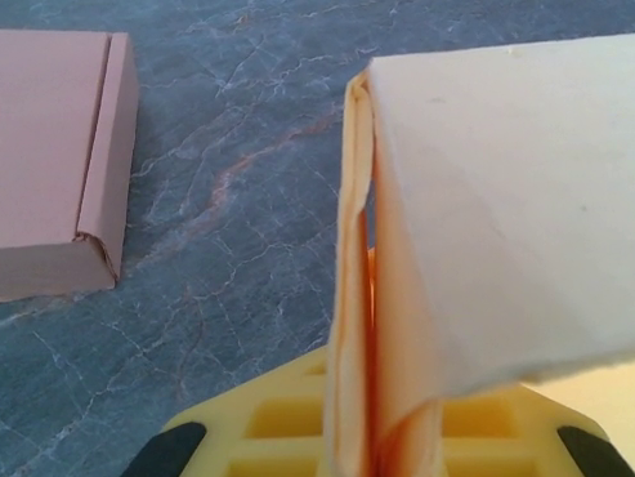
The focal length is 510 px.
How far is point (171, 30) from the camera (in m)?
0.284
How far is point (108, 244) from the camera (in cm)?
18.5
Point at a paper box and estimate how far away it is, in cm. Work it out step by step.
Position in the image: (52, 96)
Edge pixels: (52, 32), (52, 293)
Span in pixels = 293 - 32 = 261 px
True span ≈ 10.8 cm
Distance from the camera = focal length × true span / span in pixels = 510 × 10.8 / 261 = 21.1 cm
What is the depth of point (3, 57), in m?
0.202
